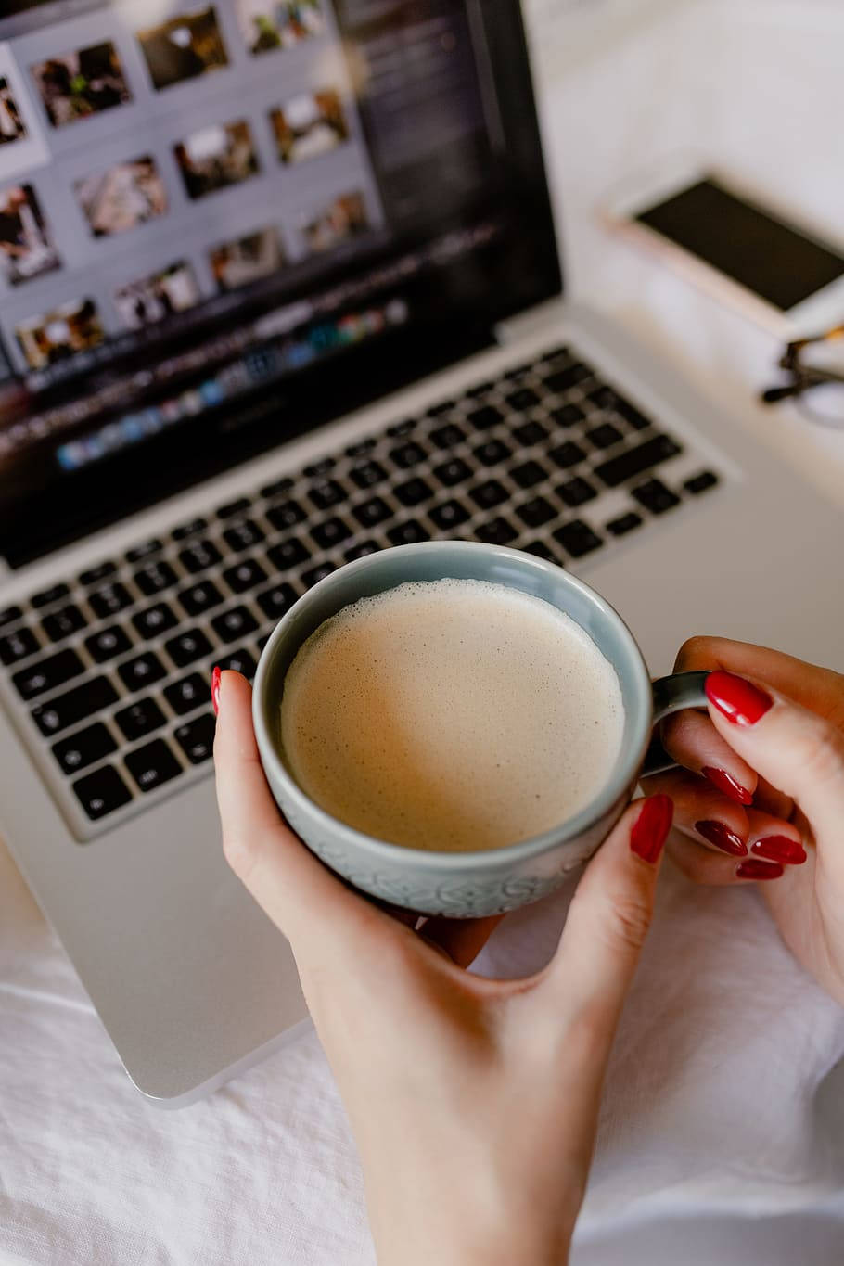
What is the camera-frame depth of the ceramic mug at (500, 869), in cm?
34.8
